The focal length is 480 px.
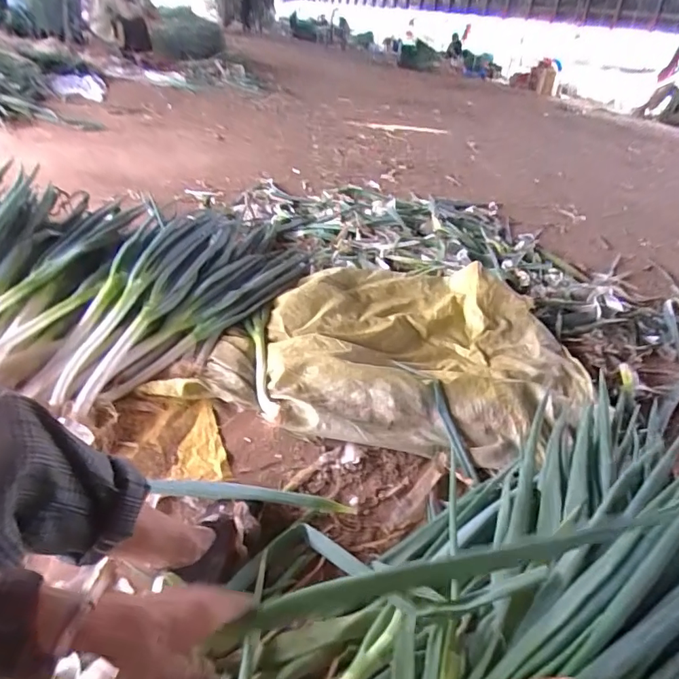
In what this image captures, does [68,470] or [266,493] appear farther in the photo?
[266,493]

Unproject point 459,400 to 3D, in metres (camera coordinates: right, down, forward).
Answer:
(0.286, 0.146, 1.156)

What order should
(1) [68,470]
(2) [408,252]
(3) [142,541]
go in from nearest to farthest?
(1) [68,470], (3) [142,541], (2) [408,252]

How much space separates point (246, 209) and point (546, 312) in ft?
3.767

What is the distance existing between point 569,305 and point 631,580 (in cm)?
114.3

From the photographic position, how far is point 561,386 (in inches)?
50.68

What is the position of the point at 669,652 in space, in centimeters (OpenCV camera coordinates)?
(36.3, 34.4, 53.3)

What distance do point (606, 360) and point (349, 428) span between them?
87.6 centimetres

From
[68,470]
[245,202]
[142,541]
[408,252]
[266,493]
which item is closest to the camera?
[68,470]

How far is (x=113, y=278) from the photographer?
1214 millimetres

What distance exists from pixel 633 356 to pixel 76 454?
1.522 meters

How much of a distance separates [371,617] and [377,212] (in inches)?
60.81

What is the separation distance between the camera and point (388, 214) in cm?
190.8

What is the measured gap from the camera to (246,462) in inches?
39.07

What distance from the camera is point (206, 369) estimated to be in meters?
1.116

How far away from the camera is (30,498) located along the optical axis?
48.3cm

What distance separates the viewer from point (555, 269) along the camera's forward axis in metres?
1.780

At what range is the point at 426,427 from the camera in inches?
43.21

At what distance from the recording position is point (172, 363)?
3.629ft

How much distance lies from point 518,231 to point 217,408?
6.178 feet

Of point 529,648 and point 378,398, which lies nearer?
point 529,648

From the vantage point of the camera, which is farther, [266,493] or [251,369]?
[251,369]

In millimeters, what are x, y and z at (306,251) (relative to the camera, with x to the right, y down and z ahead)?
(-116, -310, 1711)
